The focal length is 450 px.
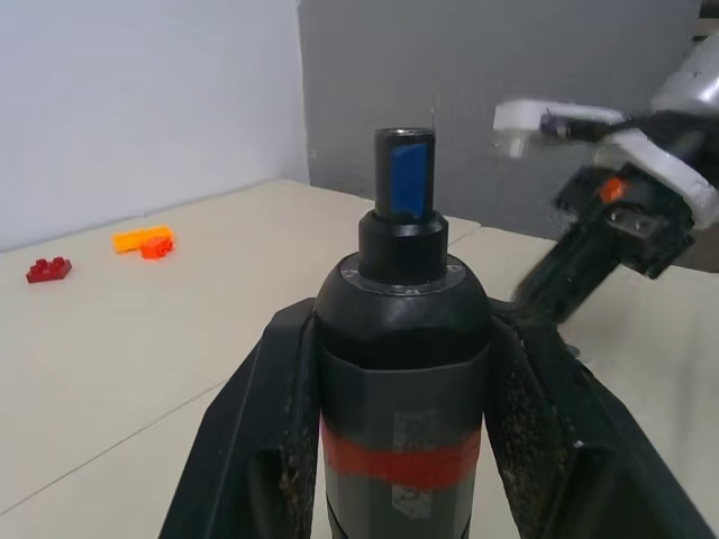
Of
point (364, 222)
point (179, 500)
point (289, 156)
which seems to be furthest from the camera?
point (289, 156)

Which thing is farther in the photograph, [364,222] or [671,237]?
[671,237]

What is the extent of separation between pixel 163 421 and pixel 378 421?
252mm

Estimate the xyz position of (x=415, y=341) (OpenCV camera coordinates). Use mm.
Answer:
(9, 12, 72)

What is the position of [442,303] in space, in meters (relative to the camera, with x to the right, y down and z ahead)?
(0.013, 0.006, 0.074)

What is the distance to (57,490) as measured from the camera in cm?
23.3

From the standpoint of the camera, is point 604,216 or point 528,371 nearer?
point 528,371

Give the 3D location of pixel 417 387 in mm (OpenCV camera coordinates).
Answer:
(9, 20, 74)

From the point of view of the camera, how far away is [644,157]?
0.645ft

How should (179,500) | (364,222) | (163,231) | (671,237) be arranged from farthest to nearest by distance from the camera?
(163,231)
(671,237)
(364,222)
(179,500)

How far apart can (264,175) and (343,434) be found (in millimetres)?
809

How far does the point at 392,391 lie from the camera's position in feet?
0.24

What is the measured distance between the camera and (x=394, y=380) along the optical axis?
0.242 feet

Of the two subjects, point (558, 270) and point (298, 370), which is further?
point (558, 270)

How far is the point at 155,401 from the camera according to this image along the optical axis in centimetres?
29.8

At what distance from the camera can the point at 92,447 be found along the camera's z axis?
0.857 feet

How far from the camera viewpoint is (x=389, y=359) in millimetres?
73

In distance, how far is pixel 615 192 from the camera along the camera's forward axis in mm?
200

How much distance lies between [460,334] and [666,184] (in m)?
0.17

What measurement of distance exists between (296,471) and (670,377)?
1.061 ft

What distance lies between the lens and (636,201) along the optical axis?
0.20 meters

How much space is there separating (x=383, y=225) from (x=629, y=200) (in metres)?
0.17

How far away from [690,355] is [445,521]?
0.32 metres
